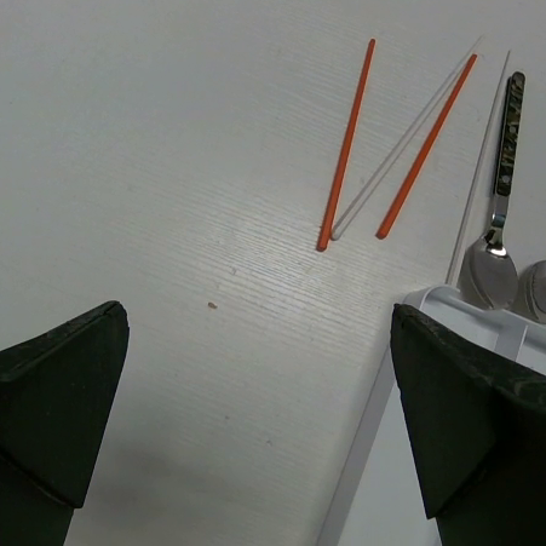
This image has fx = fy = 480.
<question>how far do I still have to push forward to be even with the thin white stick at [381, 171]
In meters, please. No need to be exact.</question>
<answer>0.21 meters</answer>
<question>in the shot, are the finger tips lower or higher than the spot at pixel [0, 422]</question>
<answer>higher</answer>
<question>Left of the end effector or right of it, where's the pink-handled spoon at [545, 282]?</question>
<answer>right</answer>
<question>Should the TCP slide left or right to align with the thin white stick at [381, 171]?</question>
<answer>right</answer>
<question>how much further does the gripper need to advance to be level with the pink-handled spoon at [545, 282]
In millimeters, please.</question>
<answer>136 millimeters</answer>
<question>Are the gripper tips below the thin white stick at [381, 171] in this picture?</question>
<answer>yes</answer>
